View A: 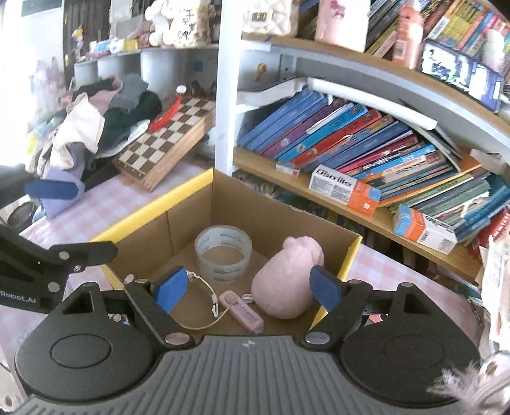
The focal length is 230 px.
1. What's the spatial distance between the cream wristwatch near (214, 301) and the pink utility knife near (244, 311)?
Around 1.8 inches
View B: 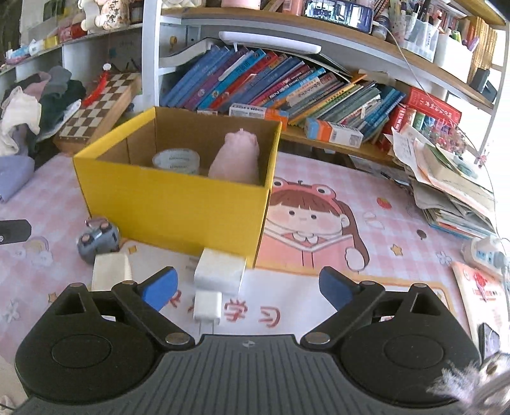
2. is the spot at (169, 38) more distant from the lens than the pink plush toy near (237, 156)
Yep
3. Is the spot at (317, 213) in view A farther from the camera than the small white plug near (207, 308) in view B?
Yep
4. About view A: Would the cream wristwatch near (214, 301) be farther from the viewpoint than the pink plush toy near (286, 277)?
Yep
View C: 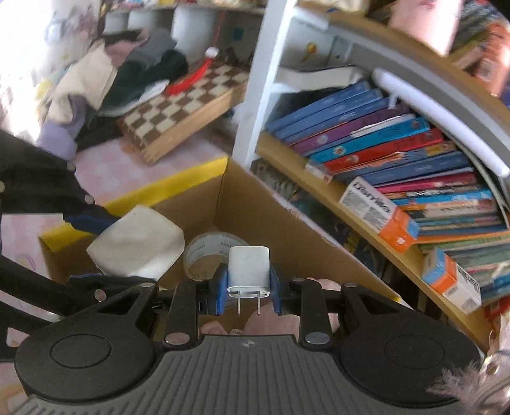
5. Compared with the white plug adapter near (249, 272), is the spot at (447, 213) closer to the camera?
Nope
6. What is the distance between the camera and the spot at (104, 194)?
Around 13.3 inches
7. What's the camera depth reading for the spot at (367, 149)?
Around 14.3 inches
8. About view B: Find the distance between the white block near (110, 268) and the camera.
Around 8.9 inches
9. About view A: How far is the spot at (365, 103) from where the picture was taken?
Around 11.7 inches
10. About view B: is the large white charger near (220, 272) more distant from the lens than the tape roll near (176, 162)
Nope
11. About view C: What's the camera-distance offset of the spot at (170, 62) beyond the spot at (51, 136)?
Around 6.7 inches
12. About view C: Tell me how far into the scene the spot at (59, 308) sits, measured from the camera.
Around 2.9 inches
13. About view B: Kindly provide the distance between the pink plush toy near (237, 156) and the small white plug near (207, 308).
Around 8.7 inches
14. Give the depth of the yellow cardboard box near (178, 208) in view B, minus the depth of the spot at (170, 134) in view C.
-6.0 inches
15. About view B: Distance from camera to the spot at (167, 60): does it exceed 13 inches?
Yep
